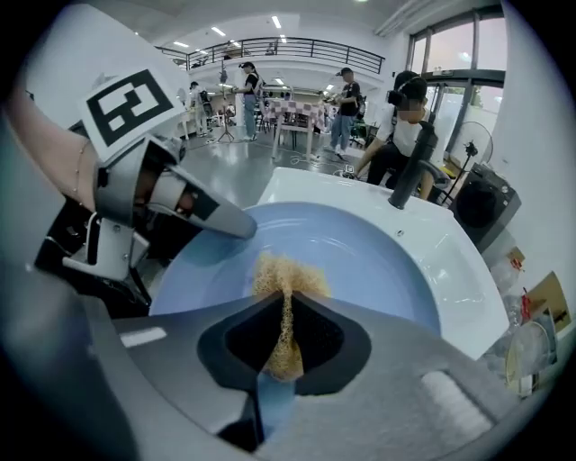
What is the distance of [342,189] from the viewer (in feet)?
0.946

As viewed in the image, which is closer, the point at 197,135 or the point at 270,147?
the point at 270,147

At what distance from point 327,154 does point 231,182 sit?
1596 mm

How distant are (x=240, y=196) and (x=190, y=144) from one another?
2.611 meters

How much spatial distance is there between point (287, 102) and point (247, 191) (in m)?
1.076

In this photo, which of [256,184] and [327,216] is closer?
[327,216]

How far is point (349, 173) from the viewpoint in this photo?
154.8 cm

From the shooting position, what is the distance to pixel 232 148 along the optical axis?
2104 millimetres

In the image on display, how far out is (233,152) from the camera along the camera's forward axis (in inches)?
77.34

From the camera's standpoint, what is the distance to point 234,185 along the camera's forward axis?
1.354 metres

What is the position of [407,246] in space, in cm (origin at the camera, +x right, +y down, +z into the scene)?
(24.4, 4.4, 22.4)

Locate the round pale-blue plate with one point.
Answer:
(360, 262)

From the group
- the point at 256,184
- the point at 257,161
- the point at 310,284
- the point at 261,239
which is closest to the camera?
the point at 310,284

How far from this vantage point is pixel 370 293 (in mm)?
124

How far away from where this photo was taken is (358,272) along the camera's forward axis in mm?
139

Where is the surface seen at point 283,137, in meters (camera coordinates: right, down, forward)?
(-0.102, -1.685, 2.346)

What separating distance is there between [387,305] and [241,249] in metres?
0.166

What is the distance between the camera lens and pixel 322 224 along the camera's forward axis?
0.534ft
